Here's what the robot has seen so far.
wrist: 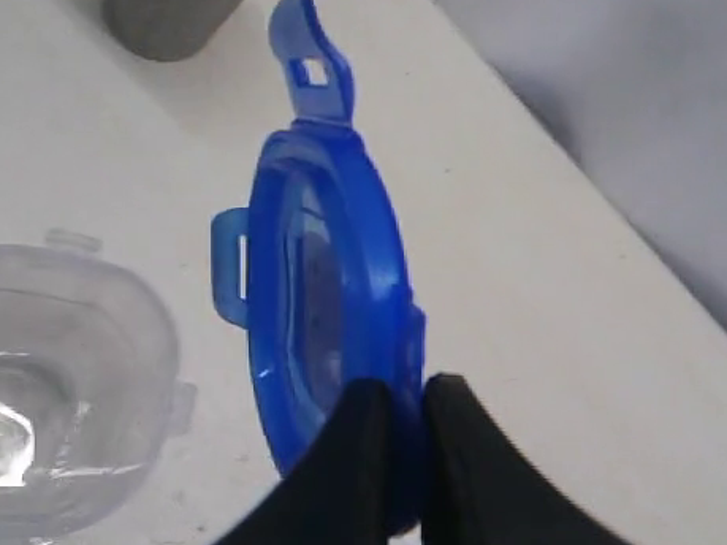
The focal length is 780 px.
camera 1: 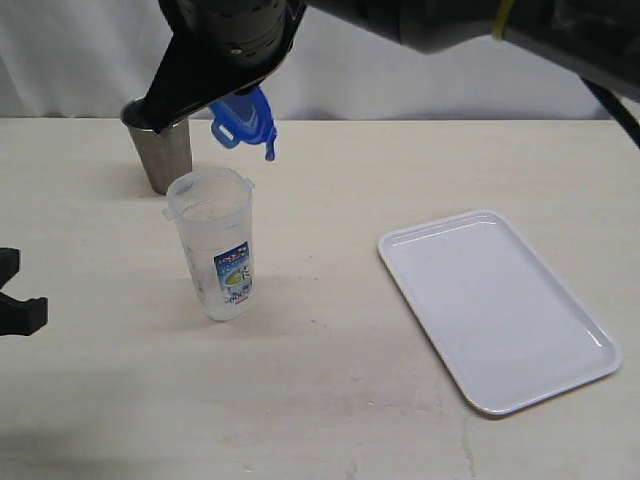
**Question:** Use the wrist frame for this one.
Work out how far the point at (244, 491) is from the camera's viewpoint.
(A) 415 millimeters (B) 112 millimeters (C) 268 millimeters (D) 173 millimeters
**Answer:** (A)

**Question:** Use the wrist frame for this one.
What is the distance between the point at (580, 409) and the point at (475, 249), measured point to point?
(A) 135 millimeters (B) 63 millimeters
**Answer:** (A)

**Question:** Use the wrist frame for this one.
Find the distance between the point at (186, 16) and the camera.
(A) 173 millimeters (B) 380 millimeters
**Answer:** (B)

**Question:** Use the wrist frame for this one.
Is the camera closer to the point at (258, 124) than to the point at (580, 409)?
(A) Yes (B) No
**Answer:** (A)

